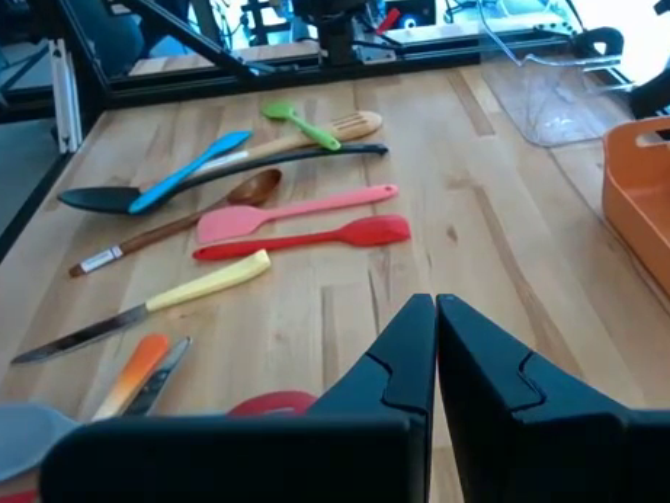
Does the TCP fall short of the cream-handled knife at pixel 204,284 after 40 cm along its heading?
No.
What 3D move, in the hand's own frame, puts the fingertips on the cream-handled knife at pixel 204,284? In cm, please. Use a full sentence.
It's 18.1 cm to the left, 12.8 cm down and 28.0 cm forward in the gripper's frame.
